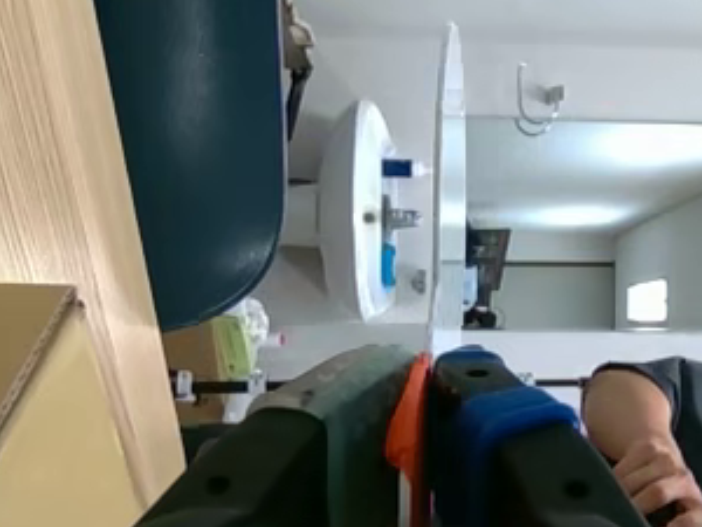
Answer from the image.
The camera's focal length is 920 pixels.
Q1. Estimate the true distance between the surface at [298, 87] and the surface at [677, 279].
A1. Roughly 140.2 centimeters.

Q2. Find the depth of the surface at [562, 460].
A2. Roughly 9.0 centimeters.

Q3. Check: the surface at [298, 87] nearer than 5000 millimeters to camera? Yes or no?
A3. Yes.

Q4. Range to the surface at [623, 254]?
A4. Roughly 303.2 centimeters.

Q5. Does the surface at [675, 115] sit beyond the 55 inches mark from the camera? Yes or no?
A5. Yes.

